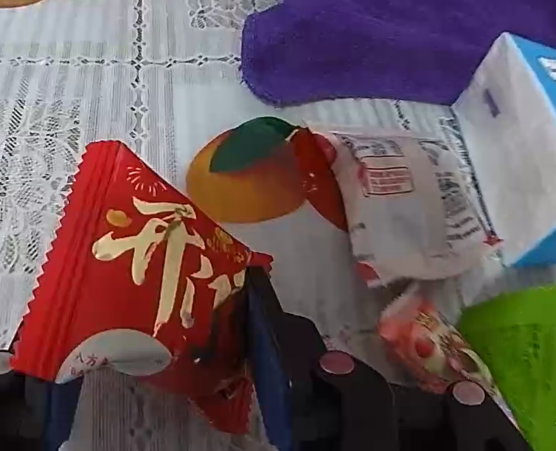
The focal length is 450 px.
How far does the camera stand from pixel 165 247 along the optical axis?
8.8cm

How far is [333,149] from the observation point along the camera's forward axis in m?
0.172

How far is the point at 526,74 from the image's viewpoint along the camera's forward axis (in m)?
0.168

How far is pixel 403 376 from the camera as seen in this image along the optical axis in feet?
0.492

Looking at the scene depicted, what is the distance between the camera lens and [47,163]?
0.145 metres

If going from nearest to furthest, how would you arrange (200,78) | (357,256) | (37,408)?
(37,408), (357,256), (200,78)

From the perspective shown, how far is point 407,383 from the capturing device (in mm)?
150

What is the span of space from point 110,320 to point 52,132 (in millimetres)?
108

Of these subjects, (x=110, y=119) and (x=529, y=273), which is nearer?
(x=110, y=119)

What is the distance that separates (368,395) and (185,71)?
154 millimetres

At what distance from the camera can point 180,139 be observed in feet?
0.545

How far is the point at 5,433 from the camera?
59 mm

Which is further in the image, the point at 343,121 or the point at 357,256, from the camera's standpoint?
the point at 343,121

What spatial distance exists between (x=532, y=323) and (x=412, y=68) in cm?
12.4

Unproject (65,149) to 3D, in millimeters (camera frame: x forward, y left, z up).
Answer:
(149, 76, 27)

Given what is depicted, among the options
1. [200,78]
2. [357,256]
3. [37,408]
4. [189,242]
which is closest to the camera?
[37,408]

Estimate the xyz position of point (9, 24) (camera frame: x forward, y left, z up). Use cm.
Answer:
(16.9, 12.3, 9.3)

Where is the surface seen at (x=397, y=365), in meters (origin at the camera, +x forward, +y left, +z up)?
(0.151, -0.043, -0.049)

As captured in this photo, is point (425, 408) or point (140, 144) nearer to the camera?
point (425, 408)

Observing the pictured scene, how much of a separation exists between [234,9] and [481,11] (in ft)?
0.679

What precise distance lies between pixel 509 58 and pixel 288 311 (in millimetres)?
145

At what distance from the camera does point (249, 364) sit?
0.107 meters

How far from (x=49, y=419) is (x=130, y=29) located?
0.178 meters
